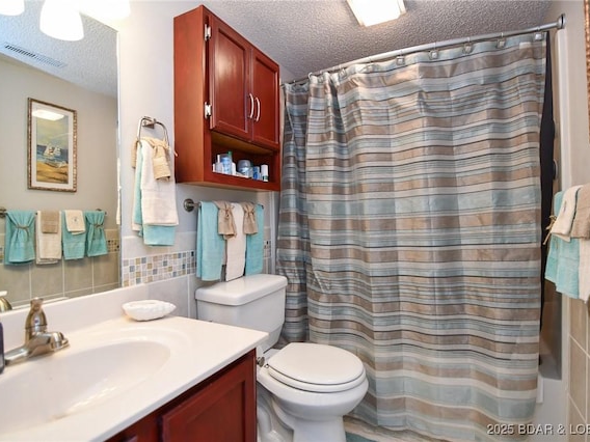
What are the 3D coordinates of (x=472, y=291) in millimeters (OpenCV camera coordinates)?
(849, 336, 1359)

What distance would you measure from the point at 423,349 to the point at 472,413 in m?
0.35

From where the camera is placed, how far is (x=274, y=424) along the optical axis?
135 centimetres

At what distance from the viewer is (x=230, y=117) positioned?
133 cm

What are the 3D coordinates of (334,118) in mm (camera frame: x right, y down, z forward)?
(234, -596, 1676)

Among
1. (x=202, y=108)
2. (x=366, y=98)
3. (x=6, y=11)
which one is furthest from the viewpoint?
(x=366, y=98)

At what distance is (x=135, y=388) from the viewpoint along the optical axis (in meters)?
0.62

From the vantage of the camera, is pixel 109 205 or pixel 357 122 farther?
pixel 357 122

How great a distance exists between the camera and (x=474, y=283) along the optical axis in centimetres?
135

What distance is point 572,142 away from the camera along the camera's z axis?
118cm

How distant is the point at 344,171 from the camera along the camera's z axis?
5.50ft

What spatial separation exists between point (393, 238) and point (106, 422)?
134 cm

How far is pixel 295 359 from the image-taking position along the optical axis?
1.32m

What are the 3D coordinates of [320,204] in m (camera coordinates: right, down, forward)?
(0.15, -0.09, 1.69)

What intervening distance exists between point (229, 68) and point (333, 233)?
3.27 feet

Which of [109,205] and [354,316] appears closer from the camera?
[109,205]

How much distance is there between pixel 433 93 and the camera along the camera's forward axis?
1.43 m

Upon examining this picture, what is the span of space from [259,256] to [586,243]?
136 centimetres

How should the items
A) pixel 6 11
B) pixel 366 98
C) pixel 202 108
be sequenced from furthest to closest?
pixel 366 98 > pixel 202 108 > pixel 6 11

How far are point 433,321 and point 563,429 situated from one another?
26.5 inches

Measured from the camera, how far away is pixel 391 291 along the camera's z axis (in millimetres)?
1511

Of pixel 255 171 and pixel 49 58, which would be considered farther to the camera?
pixel 255 171

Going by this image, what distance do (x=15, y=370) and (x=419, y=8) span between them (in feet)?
6.90
